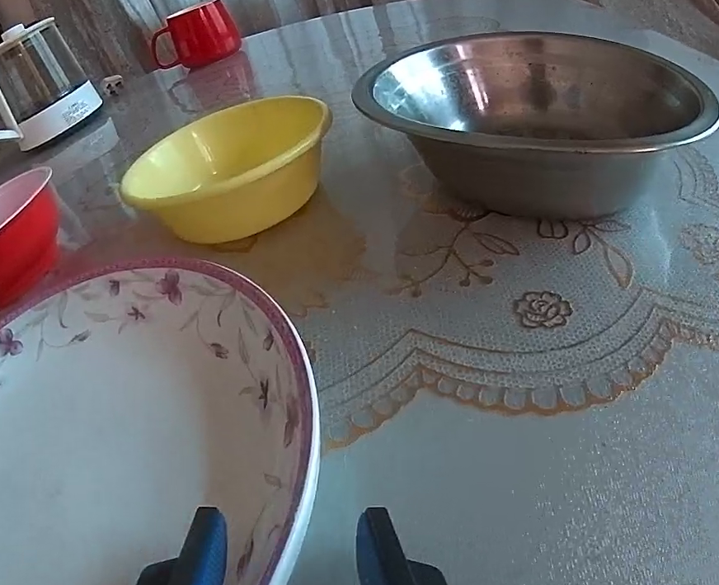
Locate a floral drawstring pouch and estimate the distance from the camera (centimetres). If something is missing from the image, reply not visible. not visible
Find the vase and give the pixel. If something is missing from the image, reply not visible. not visible
how far is point x=587, y=217 from the glossy table cover at pixel x=590, y=470 in real life
If something is missing from the image, reply not visible. A straight line from the glossy table cover at pixel x=590, y=470 to point x=587, y=217 would be 11.9 centimeters long.
Do you see a steel bowl anywhere? yes
Check whether the distance from the camera to point x=239, y=517 exceeds 24 centimeters. no
